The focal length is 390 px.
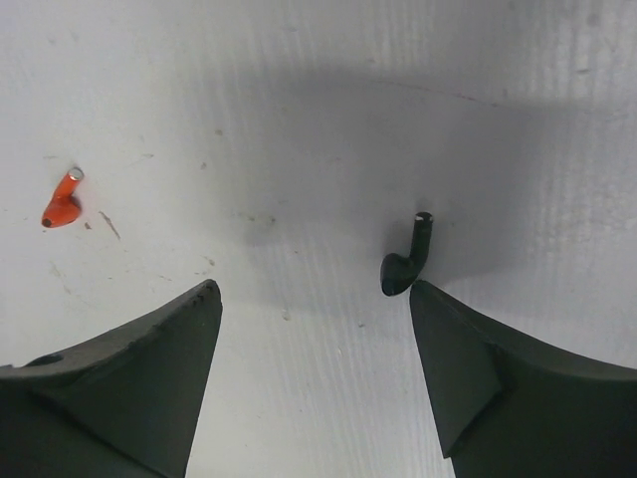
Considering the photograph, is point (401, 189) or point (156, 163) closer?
point (401, 189)

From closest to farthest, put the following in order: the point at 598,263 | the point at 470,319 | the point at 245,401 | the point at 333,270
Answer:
1. the point at 470,319
2. the point at 598,263
3. the point at 333,270
4. the point at 245,401

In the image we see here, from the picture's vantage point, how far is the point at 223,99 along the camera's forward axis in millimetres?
138

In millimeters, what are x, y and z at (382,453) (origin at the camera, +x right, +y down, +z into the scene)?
(34, 116, 210)

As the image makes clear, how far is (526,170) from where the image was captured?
0.12m

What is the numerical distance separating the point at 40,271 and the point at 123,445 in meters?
0.20

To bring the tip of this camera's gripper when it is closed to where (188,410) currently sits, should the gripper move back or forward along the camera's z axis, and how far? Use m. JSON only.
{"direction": "back", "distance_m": 0.036}

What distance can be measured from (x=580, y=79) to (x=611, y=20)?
1.4cm

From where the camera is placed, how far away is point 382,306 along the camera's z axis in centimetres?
16.1

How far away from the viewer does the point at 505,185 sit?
0.400ft

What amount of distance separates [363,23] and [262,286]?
0.372ft

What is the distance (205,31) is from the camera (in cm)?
12.9

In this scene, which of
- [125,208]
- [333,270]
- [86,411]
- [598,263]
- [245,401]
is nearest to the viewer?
[86,411]

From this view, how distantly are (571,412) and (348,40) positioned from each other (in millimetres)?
108

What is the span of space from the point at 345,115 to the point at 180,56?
63mm

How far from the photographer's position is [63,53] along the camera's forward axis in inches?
5.94

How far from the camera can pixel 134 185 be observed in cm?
17.3

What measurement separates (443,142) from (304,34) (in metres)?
0.06

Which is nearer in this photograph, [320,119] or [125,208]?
[320,119]

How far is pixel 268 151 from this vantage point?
5.64 inches

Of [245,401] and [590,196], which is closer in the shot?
[590,196]

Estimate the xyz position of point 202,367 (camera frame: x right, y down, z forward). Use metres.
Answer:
(-0.038, 0.041, 0.126)

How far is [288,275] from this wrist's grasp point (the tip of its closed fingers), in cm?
2.4

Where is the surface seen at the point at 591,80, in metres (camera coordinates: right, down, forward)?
(0.072, -0.043, 0.102)

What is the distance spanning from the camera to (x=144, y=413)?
0.278ft

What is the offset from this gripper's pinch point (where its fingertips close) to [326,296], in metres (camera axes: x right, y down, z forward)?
(0.004, 0.006, 0.019)

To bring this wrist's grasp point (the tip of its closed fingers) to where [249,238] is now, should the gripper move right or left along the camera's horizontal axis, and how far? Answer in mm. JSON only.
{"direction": "left", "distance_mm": 29}
